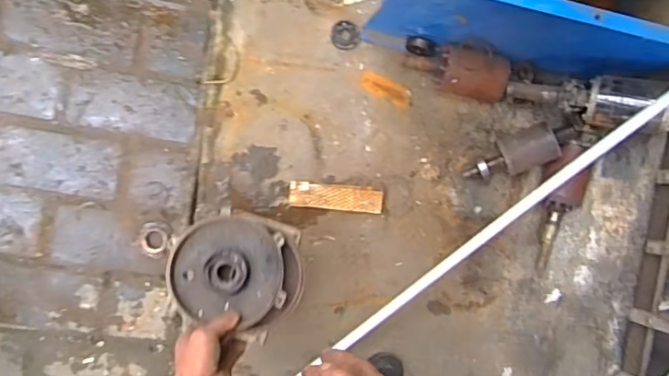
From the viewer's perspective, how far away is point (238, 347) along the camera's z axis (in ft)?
2.438

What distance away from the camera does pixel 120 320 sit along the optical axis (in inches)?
40.99

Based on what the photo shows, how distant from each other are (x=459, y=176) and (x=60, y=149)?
2.379 feet

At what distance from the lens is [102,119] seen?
3.320 feet

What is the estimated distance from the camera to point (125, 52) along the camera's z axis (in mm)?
1012

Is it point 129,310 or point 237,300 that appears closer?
point 237,300

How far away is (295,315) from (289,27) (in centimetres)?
49.2

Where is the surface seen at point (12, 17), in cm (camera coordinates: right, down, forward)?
(-57.0, -30.2, 98.5)

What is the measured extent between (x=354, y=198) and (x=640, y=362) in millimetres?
503

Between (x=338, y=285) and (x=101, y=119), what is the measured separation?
20.73 inches

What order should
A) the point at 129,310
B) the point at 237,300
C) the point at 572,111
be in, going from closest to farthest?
the point at 237,300 < the point at 572,111 < the point at 129,310

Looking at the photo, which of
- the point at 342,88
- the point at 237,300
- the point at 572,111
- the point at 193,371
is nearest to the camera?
the point at 193,371

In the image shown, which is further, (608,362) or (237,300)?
(608,362)

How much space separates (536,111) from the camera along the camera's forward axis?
3.247 feet

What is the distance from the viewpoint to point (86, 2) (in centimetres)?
99.8

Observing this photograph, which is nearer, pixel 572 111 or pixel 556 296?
pixel 572 111

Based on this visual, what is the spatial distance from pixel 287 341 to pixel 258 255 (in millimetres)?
268

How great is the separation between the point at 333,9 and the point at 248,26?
5.75 inches

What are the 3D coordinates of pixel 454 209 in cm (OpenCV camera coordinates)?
(21.3, 3.9, 97.2)

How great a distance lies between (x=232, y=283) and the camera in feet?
2.415

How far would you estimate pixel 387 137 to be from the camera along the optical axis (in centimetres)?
95.3

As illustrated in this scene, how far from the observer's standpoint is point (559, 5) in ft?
2.060

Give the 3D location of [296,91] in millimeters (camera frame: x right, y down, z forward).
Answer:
(-63, -161, 926)
